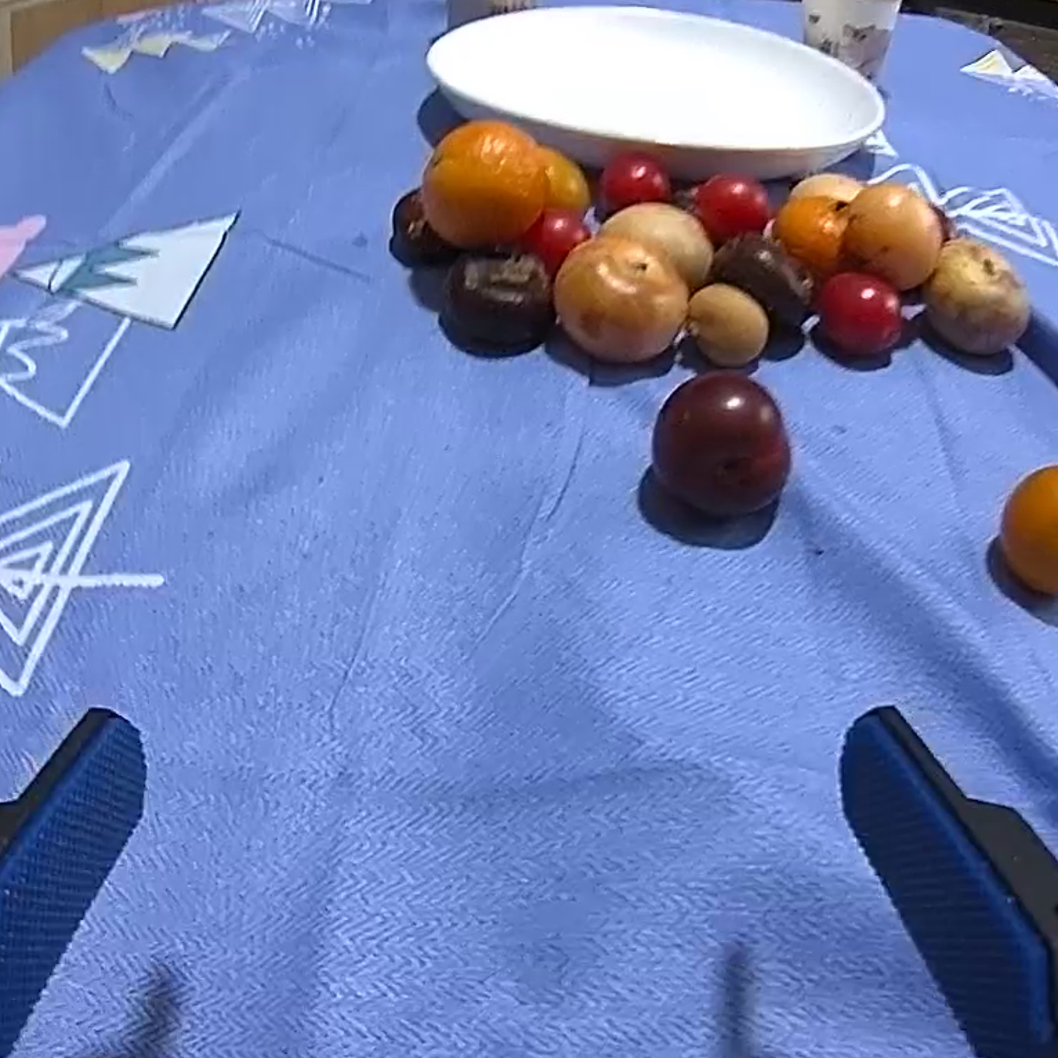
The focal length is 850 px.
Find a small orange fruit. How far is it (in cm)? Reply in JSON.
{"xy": [484, 185], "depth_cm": 29.0}
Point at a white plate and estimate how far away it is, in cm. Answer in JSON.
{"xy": [721, 98], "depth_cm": 45.9}
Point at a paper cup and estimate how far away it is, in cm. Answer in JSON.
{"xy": [851, 11], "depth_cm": 44.6}
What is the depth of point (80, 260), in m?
0.350
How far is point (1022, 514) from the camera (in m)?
0.215
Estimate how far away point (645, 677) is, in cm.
20.3
